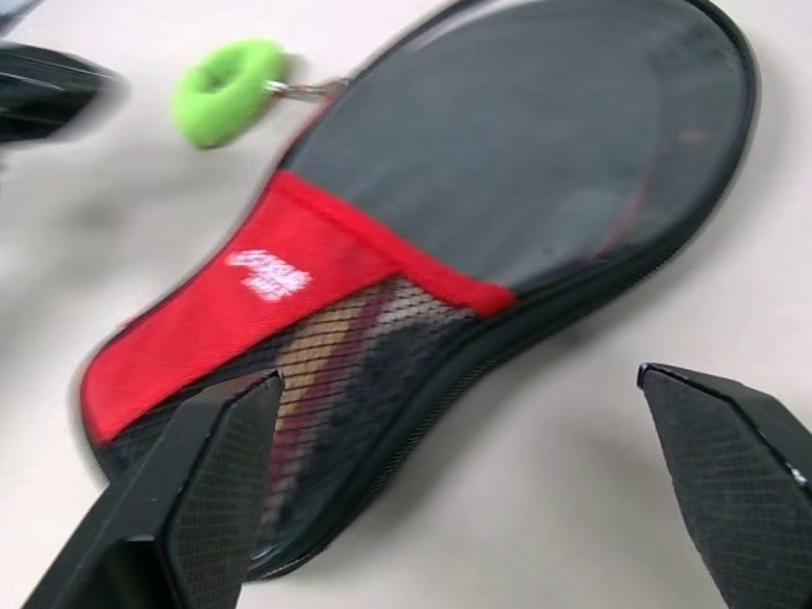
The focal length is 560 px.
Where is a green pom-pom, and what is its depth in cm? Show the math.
Position in the image: (220, 97)
Opposite edges: (179, 129), (281, 51)
Apparent span = sqrt((281 - 179)^2 + (129 - 51)^2) = 128 px
Physical span ≈ 7.4 cm
Depth = focal length * physical span / apparent span = 560 * 7.4 / 128 = 32.4 cm
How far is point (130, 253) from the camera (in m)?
0.291
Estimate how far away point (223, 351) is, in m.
0.181
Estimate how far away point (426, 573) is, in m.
0.156
